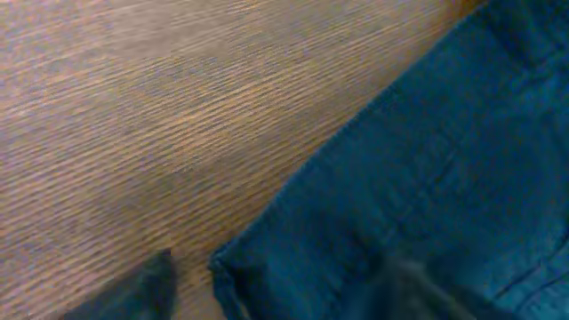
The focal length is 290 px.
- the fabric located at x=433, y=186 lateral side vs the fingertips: right
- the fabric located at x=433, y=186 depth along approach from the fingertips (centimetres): 3.8
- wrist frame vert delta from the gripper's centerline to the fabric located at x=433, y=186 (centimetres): up: 0.6
